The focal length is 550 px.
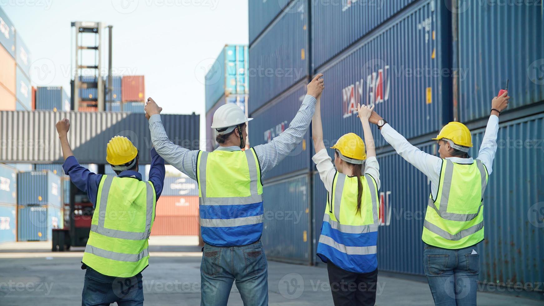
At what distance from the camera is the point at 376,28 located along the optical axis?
42.7 feet

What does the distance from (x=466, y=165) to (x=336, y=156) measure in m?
0.90

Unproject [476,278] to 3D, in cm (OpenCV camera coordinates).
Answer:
(140, 86, 377)

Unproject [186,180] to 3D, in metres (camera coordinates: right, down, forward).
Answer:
(-10.58, 3.35, 68.12)

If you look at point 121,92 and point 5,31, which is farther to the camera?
point 121,92

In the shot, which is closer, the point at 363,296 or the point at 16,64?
the point at 363,296

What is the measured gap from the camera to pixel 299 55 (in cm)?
1812

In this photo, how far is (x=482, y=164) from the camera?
3875mm

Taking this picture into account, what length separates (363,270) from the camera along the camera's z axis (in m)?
3.59

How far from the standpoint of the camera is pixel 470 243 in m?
3.73

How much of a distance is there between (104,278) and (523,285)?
6.94 m

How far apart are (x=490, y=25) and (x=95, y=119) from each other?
19239 mm

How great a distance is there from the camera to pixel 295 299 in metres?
8.78

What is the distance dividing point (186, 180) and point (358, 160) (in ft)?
214

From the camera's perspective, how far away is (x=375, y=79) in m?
13.1

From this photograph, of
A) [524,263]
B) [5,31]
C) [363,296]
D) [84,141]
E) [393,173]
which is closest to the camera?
[363,296]

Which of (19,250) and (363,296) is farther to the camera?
(19,250)

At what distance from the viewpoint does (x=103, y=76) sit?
28.4 metres

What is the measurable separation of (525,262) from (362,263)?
19.2 feet

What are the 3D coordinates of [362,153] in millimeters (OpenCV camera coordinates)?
(625, 5, 3773)

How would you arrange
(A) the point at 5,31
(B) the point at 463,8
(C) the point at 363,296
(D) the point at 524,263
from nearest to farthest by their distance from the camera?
1. (C) the point at 363,296
2. (D) the point at 524,263
3. (B) the point at 463,8
4. (A) the point at 5,31

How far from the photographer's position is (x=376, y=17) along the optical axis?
13.0 meters

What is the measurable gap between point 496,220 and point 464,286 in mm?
5911
